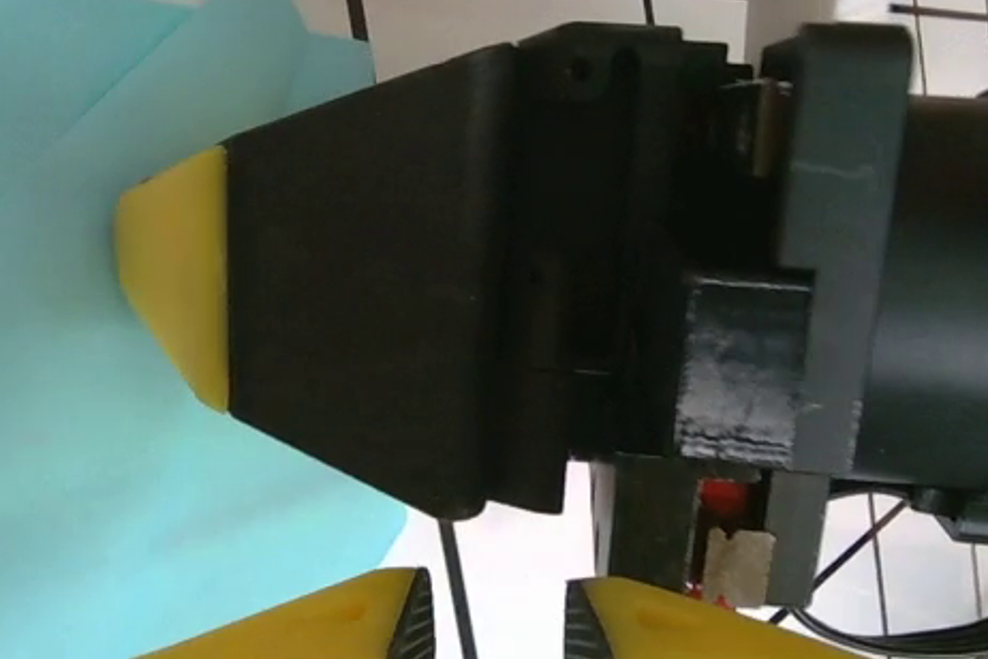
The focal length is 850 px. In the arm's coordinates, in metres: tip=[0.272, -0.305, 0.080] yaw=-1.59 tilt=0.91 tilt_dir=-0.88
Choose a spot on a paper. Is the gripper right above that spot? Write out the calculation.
Paper: pixel (56, 518)
Going straight down, the gripper lands at: (210, 521)
Gap right in the image ~ -0.025 m
Gap up in the image ~ 0.004 m
Image right, in the arm's axes = (cos(yaw), sin(yaw)) = (cos(-1.59), sin(-1.59)) = (-0.019, -1.000)
Image up, in the arm's axes = (-sin(yaw), cos(yaw)) = (1.000, -0.019)
Move = gap right * image right + gap up * image up = -0.025 * (-0.019, -1.000) + 0.004 * (1.000, -0.019) = (0.004, 0.025) m
Goal = tip + move = (0.272, -0.305) + (0.004, 0.025) = (0.276, -0.280) m
Distance to move = sqrt(0.004**2 + 0.025**2) = 0.025 m
Lined up (within 0.02 m)? 0.025 >= 0.02, so no
